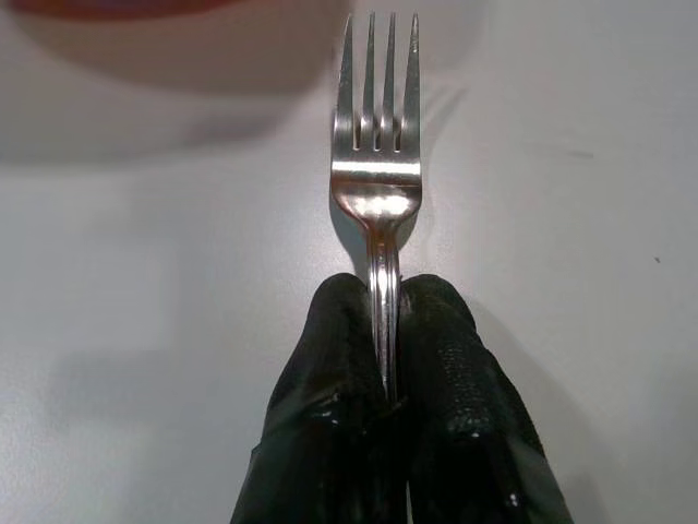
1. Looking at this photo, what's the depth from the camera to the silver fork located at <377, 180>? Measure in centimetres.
10.7 centimetres.
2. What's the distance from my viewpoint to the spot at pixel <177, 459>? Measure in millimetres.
99 millimetres.
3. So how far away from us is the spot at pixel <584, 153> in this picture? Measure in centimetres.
12.6 centimetres.
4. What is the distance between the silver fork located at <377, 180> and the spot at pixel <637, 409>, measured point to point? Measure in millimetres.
80 millimetres.
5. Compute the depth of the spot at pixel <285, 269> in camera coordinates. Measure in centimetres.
11.4 centimetres.
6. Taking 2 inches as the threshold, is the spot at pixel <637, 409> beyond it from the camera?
Yes.
